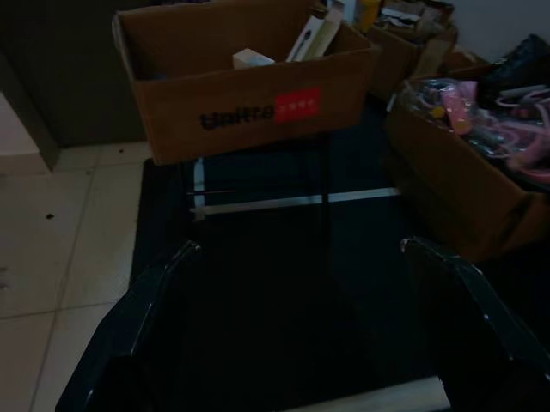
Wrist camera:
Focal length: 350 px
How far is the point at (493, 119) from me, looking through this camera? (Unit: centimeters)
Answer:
90.6
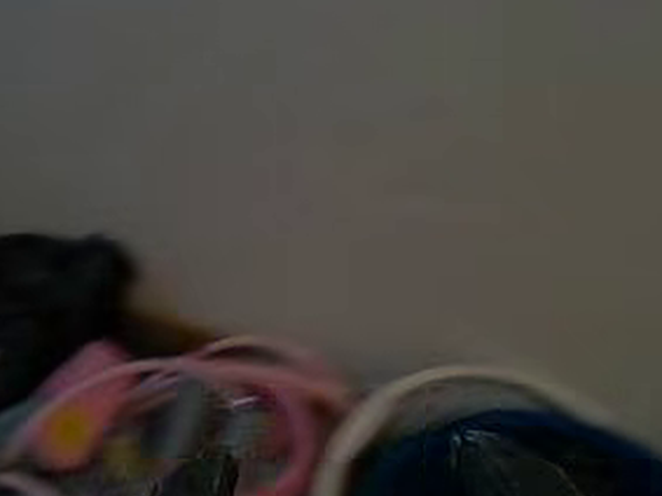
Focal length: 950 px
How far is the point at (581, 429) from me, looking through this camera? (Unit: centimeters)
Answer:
73.1
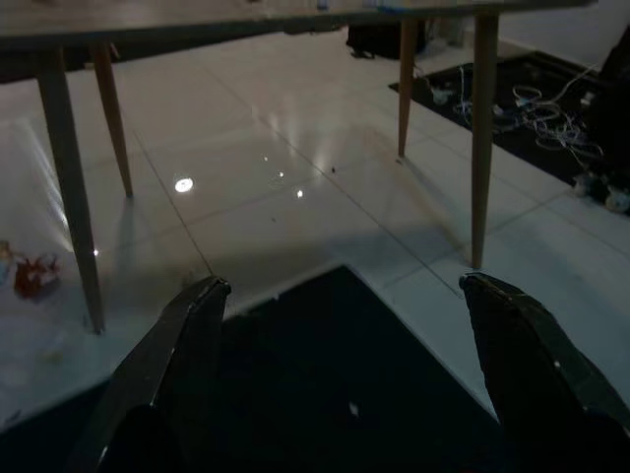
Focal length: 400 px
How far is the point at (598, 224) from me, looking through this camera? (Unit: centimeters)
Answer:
130.8
